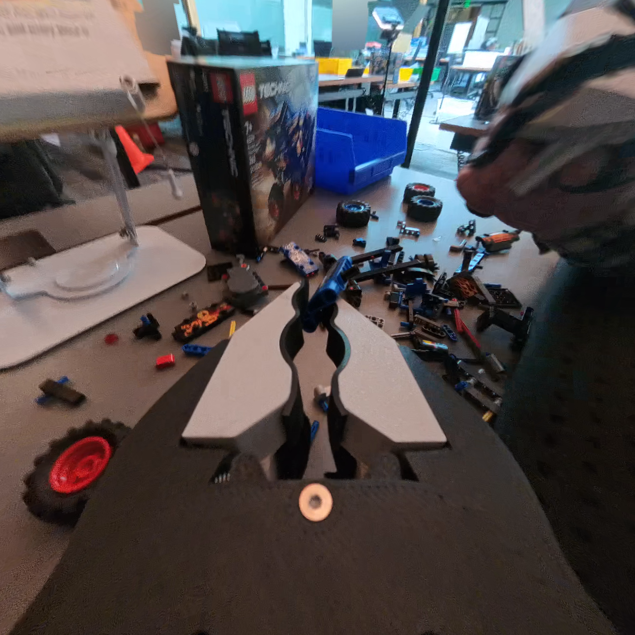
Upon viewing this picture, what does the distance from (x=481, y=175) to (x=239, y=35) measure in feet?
10.967

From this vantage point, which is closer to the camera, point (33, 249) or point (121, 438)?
point (121, 438)

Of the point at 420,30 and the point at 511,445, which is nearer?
the point at 511,445

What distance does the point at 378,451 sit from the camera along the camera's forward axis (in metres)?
0.065

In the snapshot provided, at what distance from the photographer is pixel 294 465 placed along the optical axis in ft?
0.598

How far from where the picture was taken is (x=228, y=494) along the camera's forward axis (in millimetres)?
50

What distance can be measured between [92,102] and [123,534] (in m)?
0.309

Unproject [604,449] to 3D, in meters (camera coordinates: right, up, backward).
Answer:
(0.189, -0.087, -0.175)

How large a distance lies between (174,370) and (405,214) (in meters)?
0.437

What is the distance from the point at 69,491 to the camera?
149mm

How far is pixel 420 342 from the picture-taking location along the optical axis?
0.851 ft

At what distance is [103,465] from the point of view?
159 millimetres

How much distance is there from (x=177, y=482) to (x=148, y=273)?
33.6cm

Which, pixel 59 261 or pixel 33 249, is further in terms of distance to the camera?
pixel 33 249

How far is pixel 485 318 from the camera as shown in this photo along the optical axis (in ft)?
0.880

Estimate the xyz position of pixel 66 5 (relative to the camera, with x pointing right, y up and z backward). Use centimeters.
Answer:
(-20.7, 25.7, -22.0)

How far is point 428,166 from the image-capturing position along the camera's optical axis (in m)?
3.042

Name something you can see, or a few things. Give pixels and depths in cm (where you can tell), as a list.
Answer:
- blue beam (326, 292): 11.7 cm
- blue bin (357, 151)
- grey worktop (103, 388): 22.1 cm
- tall toy-set box (247, 151): 28.1 cm
